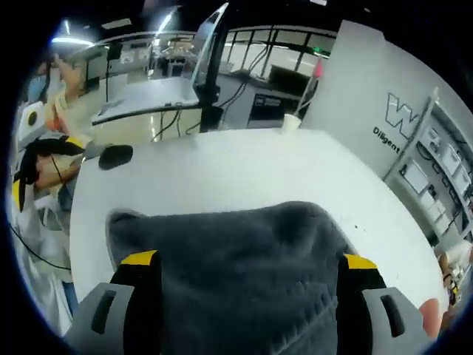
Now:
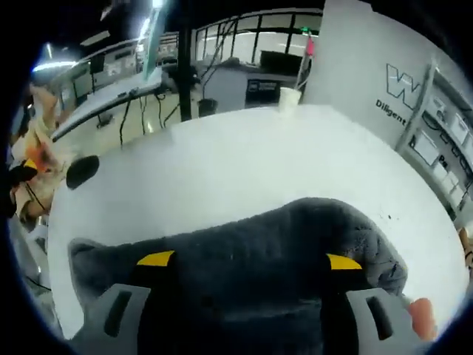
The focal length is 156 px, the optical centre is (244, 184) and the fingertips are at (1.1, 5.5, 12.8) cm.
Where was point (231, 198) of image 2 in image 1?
[238, 195]
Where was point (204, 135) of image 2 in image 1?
[222, 146]
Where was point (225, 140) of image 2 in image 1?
[238, 153]
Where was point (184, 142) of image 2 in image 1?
[205, 149]
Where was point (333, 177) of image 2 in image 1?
[316, 191]
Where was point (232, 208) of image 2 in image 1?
[238, 203]
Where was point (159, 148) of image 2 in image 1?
[185, 150]
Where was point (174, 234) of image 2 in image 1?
[198, 213]
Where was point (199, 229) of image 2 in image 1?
[215, 212]
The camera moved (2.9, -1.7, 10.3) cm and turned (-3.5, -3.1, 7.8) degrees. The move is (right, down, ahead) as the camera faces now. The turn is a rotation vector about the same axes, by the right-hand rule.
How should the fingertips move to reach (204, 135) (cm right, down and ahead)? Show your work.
Same point in image 1: (222, 146)
Lens distortion: small
Without the rotation = (222, 146) rotated by (3.5, 3.1, -7.8) degrees = (225, 139)
Disparity in x = 225 − 204 = 21 px
Pixels from centre = 225 − 244 = -19 px
Depth = (focal length × move right − pixels from centre × move ahead) ÷ disparity = (156 × 2.9 − (-19) × 10.3) ÷ 21 = (452.4 − (-195.7)) ÷ 21 = 648.1 ÷ 21 = 30.9 cm
Right of the camera ≈ -8.4 cm
Down from the camera ≈ -10.3 cm
Offset = (right, down, depth) − fingertips = (-8.4, -10.3, 30.9) − (1.1, 5.5, 12.8) = (-9.5, -15.8, 18.1) cm
Would closing now pinch that exact spot? no
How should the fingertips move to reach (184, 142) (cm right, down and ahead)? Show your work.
Same point in image 1: (205, 149)
Lens distortion: too large to triangulate
Estimated depth ≈ 29.3 cm
Right of the camera ≈ -12.2 cm
Down from the camera ≈ -8.6 cm
Offset = (right, down, depth) − fingertips = (-12.2, -8.6, 29.3) − (1.1, 5.5, 12.8) = (-13.3, -14.1, 16.5) cm
Would closing now pinch that exact spot? no
